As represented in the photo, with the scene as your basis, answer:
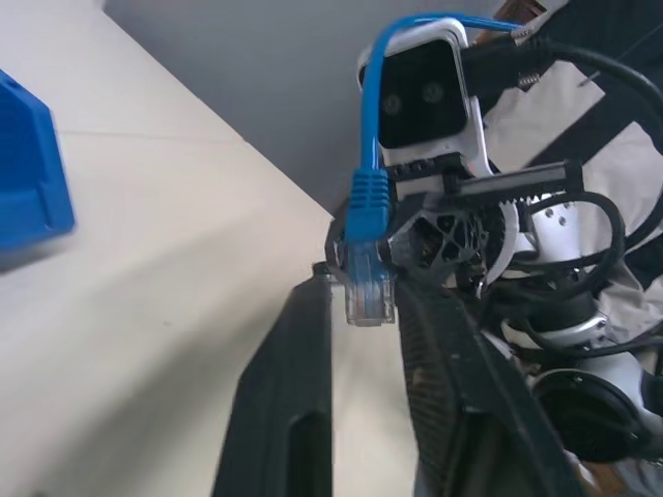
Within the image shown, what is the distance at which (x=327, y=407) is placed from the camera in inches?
2.47

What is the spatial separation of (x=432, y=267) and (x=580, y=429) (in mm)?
198

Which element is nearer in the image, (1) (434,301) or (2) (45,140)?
(1) (434,301)

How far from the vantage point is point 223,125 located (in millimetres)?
638

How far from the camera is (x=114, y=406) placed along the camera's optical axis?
0.202m

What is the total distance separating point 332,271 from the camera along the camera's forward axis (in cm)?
11.8

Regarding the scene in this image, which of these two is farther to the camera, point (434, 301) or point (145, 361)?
point (145, 361)

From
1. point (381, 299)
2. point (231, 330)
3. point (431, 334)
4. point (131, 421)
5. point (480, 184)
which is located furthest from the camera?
point (231, 330)

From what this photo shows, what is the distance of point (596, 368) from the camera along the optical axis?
0.262 metres

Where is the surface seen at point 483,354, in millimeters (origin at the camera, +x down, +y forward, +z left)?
(17, 66, -25)

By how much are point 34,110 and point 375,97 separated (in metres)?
0.183

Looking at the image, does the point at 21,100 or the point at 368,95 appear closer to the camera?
the point at 368,95

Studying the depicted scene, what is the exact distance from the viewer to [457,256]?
5.59 inches

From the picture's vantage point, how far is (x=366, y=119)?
0.402 ft

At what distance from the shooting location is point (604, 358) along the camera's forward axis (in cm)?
26.6

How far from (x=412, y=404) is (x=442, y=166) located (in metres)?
0.106

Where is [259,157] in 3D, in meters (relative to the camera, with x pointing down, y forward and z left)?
(-0.146, 0.642, 0.113)

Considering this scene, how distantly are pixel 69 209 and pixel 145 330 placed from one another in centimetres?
8.3

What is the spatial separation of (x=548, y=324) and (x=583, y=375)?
0.120ft

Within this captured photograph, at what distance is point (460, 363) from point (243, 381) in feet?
0.113

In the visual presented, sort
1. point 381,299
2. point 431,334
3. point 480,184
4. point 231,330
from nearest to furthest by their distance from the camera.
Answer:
point 431,334 < point 381,299 < point 480,184 < point 231,330

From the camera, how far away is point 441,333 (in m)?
0.069

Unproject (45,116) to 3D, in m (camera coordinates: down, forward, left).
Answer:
(-0.070, 0.211, 0.150)
